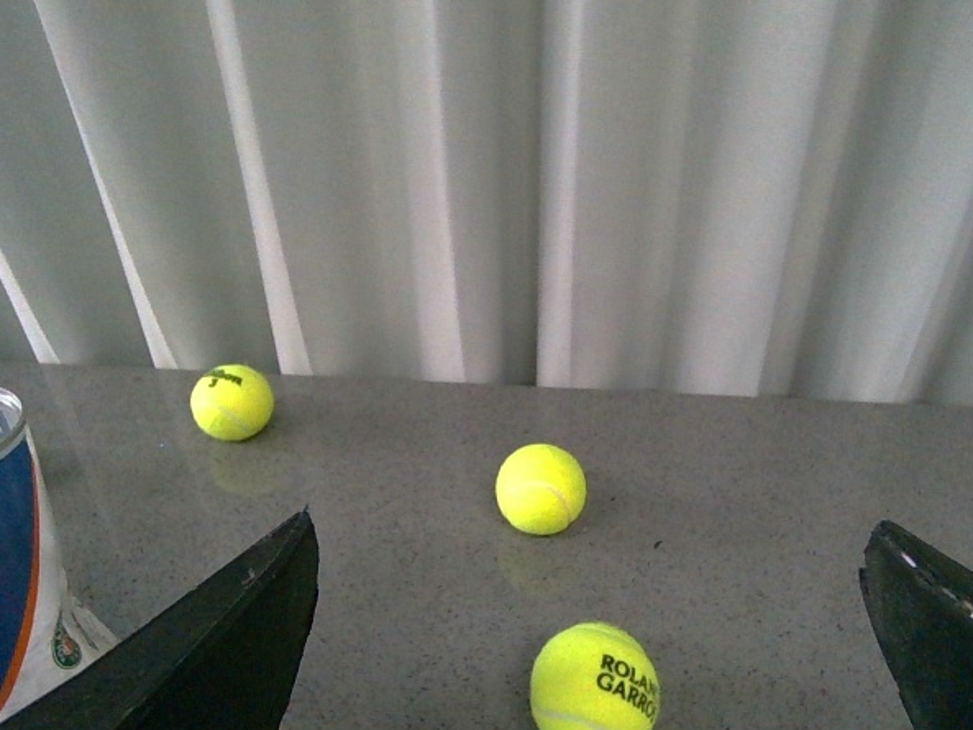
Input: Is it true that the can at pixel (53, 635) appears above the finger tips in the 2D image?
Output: no
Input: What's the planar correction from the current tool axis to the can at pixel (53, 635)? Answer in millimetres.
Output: left: 184 millimetres and down: 130 millimetres
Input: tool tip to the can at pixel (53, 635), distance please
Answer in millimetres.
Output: 241 millimetres
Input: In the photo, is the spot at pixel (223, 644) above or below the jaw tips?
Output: below
